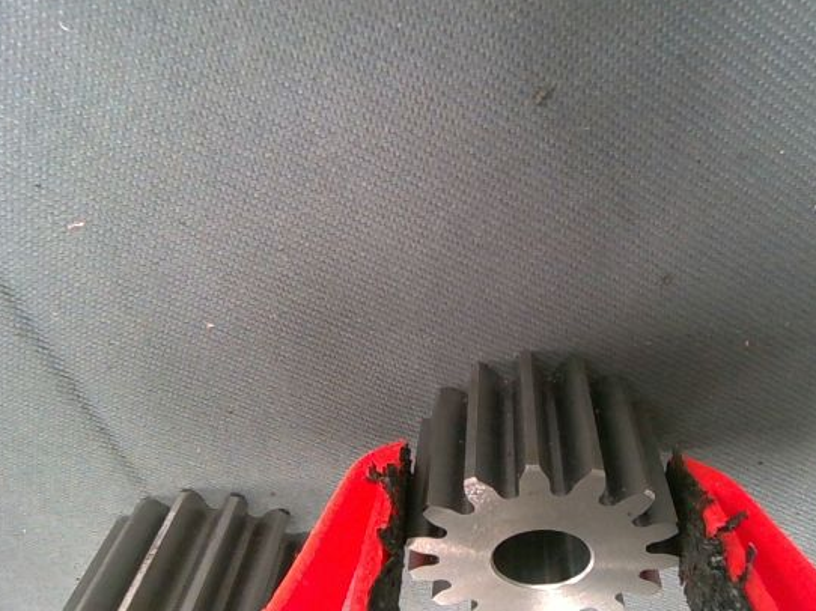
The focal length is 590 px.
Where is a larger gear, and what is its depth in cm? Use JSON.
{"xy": [542, 510], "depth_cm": 7.8}
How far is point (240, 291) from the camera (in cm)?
9.1
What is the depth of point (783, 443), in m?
0.113
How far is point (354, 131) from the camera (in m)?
0.077
